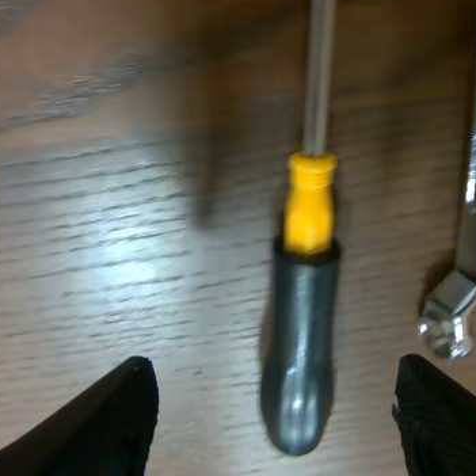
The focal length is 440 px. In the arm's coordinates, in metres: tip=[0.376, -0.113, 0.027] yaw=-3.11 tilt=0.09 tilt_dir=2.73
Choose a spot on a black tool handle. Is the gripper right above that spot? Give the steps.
Black tool handle: at (297, 366)
Going straight down, the gripper lands at: (257, 288)
Gap right in the picture ≈ 0.011 m
Gap up in the picture ≈ -0.015 m
Picture right, in the arm's axes = (cos(yaw), sin(yaw)) = (cos(-3.11), sin(-3.11)) = (-1.000, -0.032)
Picture up, in the arm's axes = (-sin(yaw), cos(yaw)) = (0.032, -1.000)
Move = gap right × picture right + gap up × picture up = 0.011 × (-1.000, -0.032) + (-0.015) × (0.032, -1.000) = (-0.011, 0.015) m
Target = tip + move = (0.376, -0.113) + (-0.011, 0.015) = (0.365, -0.098) m
Distance to move = √((-0.011)² + 0.015²) = 0.019 m
Lined up (within 0.02 m)? 0.019 < 0.02, so yes
